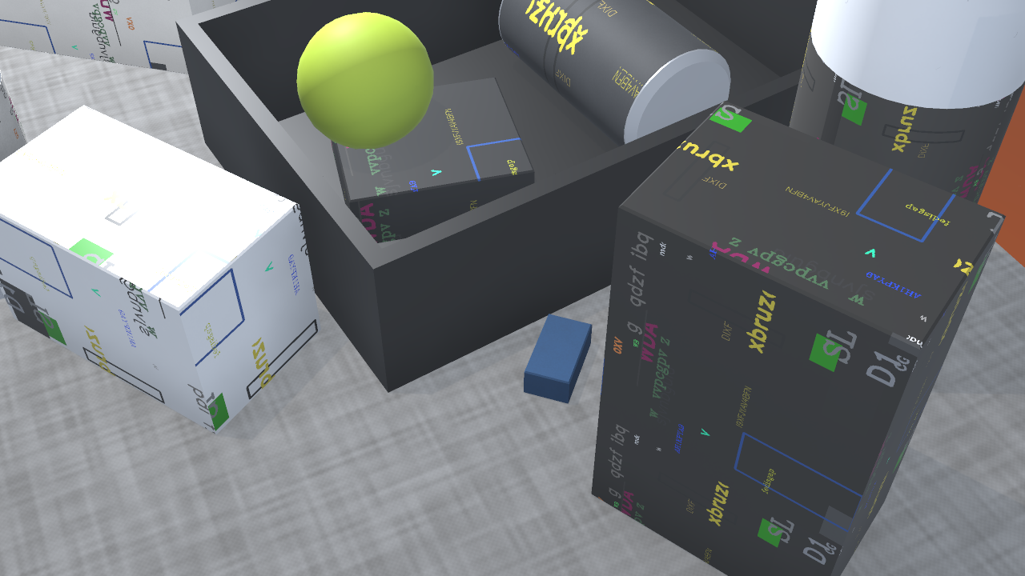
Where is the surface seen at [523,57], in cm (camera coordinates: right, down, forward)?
(0.6, -12.4, 61.7)

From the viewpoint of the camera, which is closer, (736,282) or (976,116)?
(736,282)

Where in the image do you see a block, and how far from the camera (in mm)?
(557, 358), 484 mm

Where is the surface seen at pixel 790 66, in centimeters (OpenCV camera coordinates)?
(15.3, -12.2, 63.1)

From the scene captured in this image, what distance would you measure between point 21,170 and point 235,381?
124 mm

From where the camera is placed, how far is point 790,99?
52.2 centimetres

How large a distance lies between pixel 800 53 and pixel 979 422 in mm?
234

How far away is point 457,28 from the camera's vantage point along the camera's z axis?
643 mm

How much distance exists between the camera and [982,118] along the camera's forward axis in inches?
15.31

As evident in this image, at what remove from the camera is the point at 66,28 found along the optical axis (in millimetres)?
644

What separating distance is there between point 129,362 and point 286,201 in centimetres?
9.6

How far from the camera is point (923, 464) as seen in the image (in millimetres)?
465

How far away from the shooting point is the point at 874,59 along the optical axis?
0.380m

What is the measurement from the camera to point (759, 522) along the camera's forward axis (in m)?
0.396

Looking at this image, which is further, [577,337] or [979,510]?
[577,337]

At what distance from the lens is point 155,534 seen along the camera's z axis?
0.441 metres

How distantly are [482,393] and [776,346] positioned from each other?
0.586 ft

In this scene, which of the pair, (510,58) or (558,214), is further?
(510,58)
